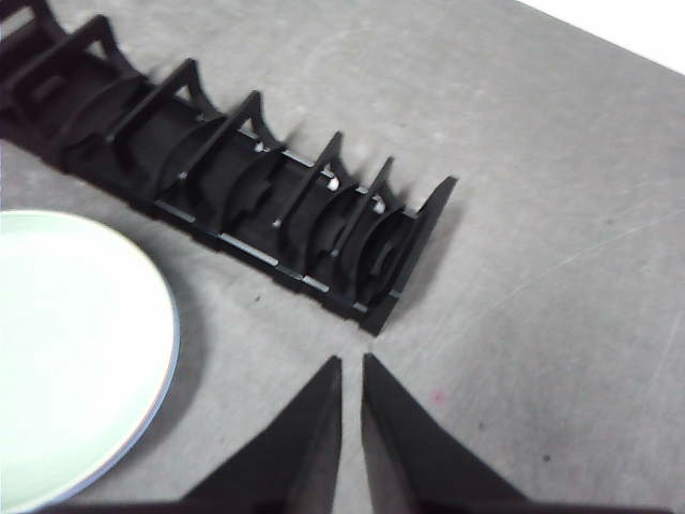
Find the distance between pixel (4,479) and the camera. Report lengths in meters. About 0.30 m from the camera.
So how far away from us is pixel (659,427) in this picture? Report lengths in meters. It's about 0.38 m away.
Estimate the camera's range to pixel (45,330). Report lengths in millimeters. Close to 341 mm.
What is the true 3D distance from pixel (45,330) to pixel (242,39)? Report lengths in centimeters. Estimated: 35 cm.
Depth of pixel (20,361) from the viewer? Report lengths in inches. 13 in or so.
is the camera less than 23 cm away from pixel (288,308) No.
